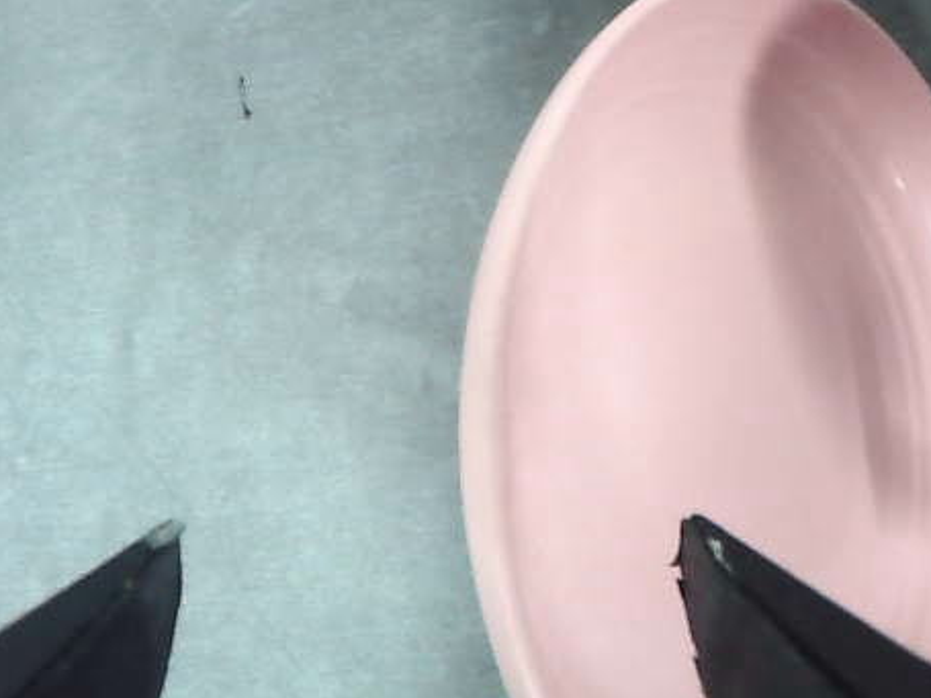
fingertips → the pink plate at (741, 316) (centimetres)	14
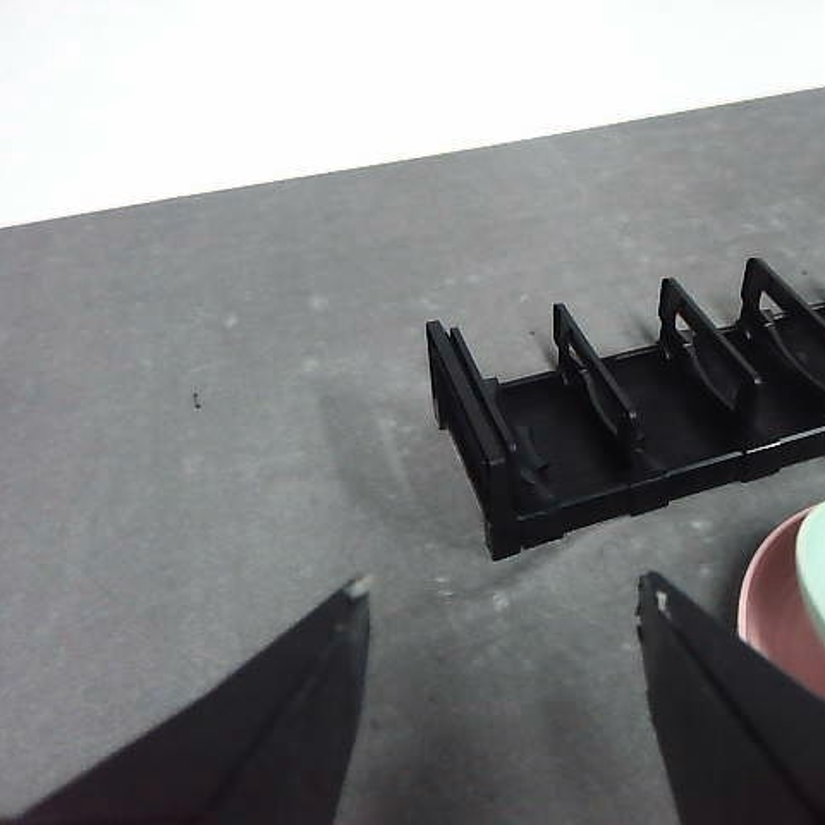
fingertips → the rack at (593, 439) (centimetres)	37
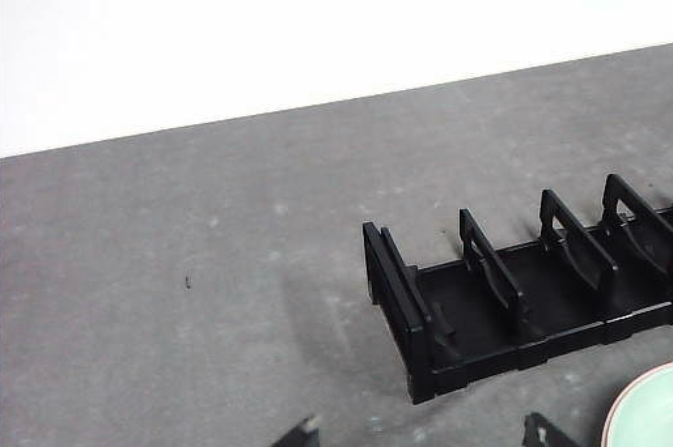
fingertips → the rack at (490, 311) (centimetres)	37
